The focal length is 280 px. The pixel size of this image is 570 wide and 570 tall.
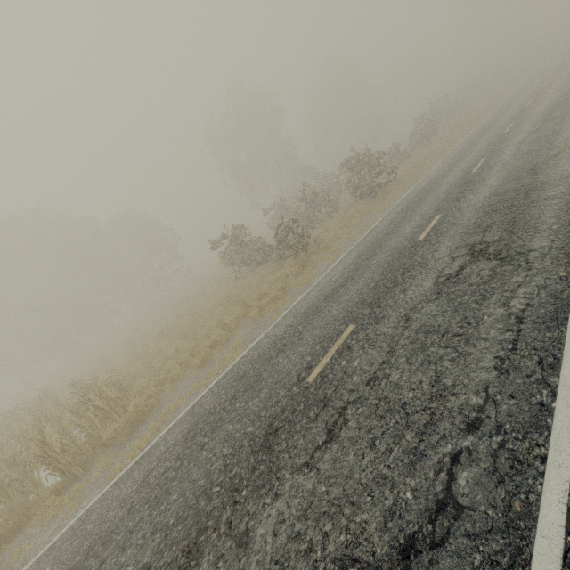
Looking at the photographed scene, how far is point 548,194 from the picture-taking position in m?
7.11

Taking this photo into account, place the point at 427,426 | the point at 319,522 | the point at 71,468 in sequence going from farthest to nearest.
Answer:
1. the point at 71,468
2. the point at 427,426
3. the point at 319,522

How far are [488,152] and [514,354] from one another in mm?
13330

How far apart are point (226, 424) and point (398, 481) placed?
371cm

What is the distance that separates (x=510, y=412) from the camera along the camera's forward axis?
10.8ft

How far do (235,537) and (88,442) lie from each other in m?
8.06

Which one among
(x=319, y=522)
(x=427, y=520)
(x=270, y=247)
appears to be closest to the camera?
(x=427, y=520)

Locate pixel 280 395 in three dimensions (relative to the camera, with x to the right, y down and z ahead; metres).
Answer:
(-0.10, 2.24, 5.76)

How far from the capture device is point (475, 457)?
309 cm

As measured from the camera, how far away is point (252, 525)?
3.69 meters

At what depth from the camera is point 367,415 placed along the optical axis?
4230mm

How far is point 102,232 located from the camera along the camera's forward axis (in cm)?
3359

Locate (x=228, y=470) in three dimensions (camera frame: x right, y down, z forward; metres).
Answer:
(-0.94, 3.09, 4.74)

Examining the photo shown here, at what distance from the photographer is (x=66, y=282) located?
108 feet

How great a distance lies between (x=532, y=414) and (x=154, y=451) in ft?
23.6

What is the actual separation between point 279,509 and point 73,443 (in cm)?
861

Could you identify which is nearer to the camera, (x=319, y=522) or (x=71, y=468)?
(x=319, y=522)

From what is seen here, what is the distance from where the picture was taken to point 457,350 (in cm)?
442

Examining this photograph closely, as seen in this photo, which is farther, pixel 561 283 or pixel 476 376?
pixel 561 283

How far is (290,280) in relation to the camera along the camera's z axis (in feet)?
43.3

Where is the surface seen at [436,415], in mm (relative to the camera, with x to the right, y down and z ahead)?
(1971, 1694, 3699)

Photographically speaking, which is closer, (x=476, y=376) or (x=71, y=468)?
(x=476, y=376)
